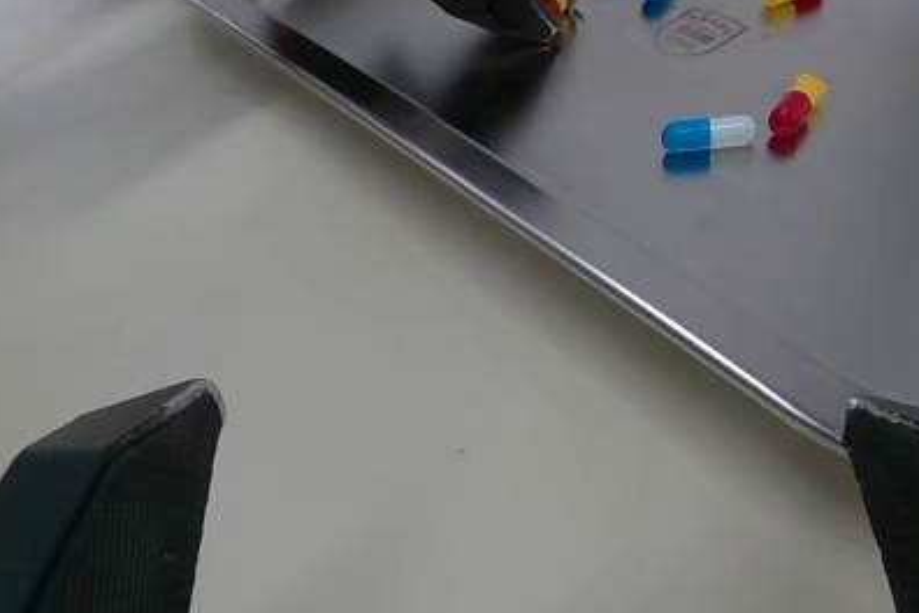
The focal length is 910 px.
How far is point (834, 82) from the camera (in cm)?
22.9
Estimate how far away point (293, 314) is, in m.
0.211
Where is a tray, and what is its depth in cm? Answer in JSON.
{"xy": [822, 249], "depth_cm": 19.3}
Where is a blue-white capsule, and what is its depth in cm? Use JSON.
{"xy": [699, 133], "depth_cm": 21.4}
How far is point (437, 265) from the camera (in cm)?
21.4
